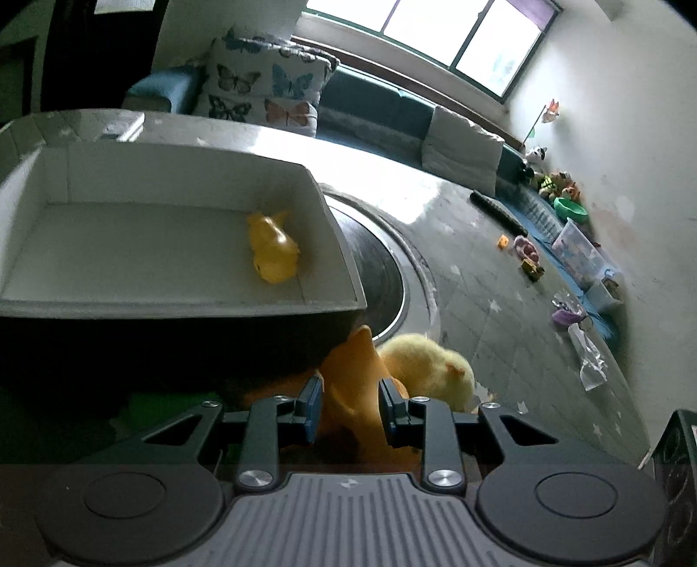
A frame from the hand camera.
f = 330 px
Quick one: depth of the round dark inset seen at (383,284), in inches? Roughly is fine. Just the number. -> 14
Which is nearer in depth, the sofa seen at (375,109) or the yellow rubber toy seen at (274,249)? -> yellow rubber toy
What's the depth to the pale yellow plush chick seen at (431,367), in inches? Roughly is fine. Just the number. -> 8
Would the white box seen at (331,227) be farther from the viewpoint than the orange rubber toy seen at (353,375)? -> yes
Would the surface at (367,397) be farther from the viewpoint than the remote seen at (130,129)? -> no
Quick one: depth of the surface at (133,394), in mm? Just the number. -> 140
